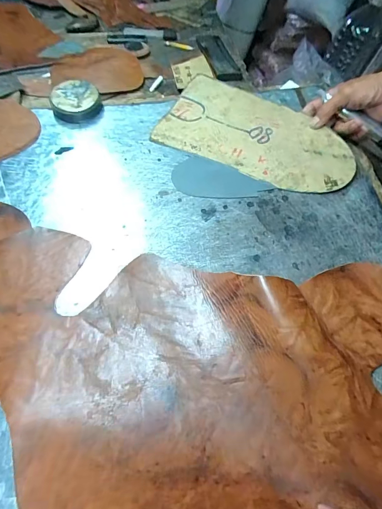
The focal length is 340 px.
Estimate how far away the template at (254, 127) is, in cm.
53.3
